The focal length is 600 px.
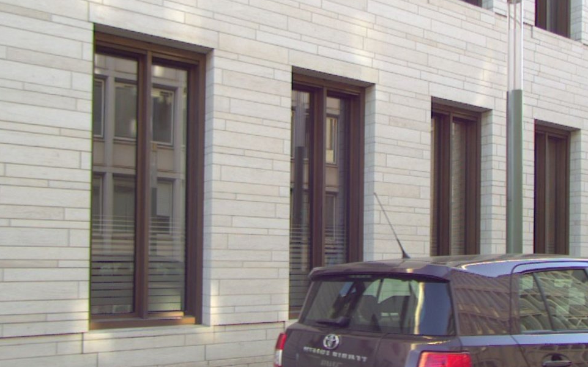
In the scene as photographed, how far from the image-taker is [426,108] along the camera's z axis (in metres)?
8.81

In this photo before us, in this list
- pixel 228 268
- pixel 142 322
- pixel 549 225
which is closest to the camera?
pixel 142 322

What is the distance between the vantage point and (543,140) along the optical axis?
11.3 meters

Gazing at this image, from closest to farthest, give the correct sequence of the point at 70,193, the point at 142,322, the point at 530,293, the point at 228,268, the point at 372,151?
1. the point at 530,293
2. the point at 70,193
3. the point at 142,322
4. the point at 228,268
5. the point at 372,151

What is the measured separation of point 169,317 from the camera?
6.58 meters

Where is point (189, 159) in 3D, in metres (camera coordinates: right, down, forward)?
(-1.22, -0.26, 7.09)

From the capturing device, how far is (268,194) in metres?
7.23

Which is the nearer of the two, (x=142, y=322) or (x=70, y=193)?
(x=70, y=193)

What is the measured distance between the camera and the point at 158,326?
6.34m

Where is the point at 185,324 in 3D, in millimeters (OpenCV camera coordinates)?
(-1191, 1492, 6492)

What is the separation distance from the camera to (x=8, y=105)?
5.71m

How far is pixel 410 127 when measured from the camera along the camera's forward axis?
8646 millimetres

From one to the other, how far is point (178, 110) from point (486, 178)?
16.4 ft

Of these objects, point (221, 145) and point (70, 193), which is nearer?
point (70, 193)

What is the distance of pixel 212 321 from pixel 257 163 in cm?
185

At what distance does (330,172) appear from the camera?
10.4 meters

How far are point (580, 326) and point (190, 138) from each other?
15.9 feet

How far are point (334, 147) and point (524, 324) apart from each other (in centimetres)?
648

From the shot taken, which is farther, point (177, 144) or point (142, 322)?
point (177, 144)

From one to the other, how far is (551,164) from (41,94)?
29.2 feet

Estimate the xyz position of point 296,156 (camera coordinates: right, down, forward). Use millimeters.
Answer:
(41, -440, 10845)

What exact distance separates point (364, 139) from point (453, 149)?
8.03 feet

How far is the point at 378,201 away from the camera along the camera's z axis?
323 inches
